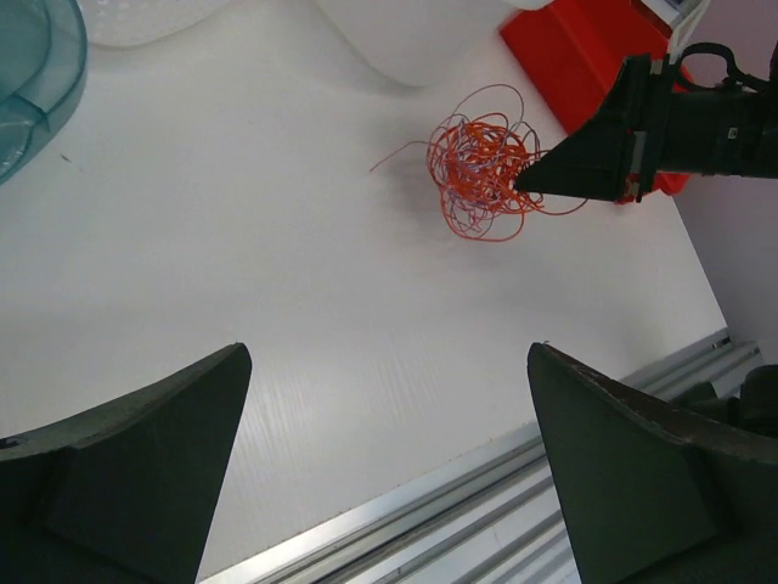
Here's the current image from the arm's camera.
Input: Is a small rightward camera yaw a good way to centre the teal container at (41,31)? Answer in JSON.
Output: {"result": "no"}
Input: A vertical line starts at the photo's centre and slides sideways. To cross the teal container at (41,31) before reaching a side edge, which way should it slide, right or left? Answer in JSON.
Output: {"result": "left"}
